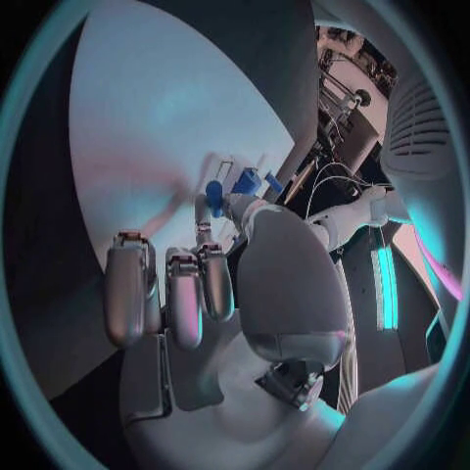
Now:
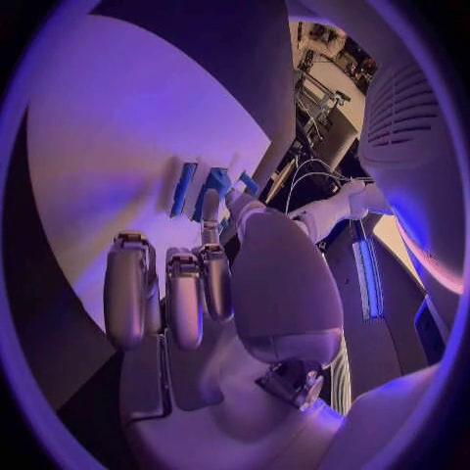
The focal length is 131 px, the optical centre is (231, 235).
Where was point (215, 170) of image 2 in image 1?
[248, 170]
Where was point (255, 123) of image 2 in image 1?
[282, 125]
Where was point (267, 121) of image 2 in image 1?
[293, 123]
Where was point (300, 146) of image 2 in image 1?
[320, 147]
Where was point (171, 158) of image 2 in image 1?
[209, 156]
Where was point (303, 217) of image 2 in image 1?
[323, 222]
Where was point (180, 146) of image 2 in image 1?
[215, 144]
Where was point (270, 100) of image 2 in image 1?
[297, 102]
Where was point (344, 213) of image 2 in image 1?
[364, 220]
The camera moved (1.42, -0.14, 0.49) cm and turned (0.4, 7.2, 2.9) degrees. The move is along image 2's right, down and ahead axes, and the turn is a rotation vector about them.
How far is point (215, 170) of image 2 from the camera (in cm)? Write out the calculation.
Match in image 1: (248, 170)
Lens distortion: too large to triangulate
Depth by eye: about 14.1 cm
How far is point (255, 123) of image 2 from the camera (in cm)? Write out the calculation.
Match in image 1: (282, 125)
Lens distortion: too large to triangulate
Depth by eye: about 18.2 cm
